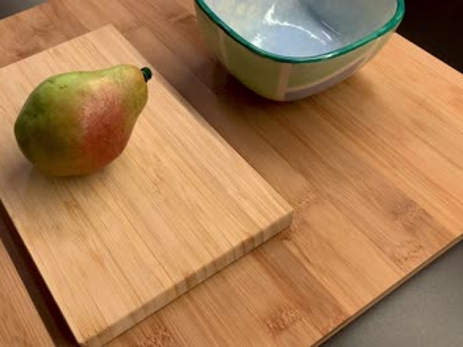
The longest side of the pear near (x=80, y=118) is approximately 100 mm.
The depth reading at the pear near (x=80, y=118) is 589 mm.
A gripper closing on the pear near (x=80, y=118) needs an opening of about 69 mm.
